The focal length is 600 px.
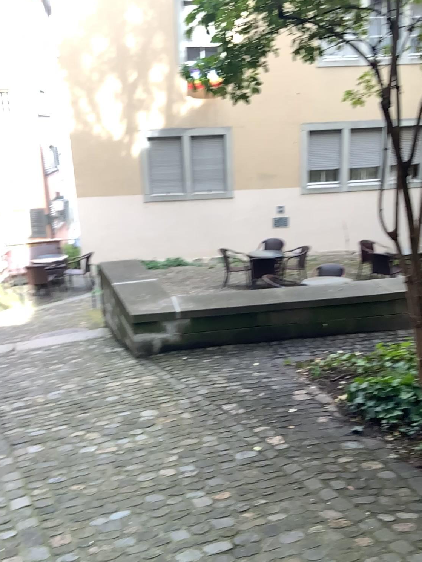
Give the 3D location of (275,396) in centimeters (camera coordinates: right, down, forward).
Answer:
(44, 79, 411)

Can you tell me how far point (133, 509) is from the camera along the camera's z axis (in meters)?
2.76

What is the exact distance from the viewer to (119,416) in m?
3.92

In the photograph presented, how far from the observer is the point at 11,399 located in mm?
4430

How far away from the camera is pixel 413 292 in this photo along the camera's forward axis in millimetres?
3773

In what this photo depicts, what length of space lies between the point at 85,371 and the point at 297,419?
2014 mm

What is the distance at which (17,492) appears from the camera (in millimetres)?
2974

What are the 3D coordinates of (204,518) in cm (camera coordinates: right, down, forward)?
(-3, 105, 265)

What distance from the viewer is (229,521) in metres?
2.62

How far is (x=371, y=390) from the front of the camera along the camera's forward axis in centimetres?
385

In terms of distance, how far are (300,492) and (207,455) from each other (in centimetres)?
63

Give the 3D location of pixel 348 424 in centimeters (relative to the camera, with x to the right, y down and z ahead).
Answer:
(82, 86, 358)

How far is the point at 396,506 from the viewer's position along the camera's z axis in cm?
268

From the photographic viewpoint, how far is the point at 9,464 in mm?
3304
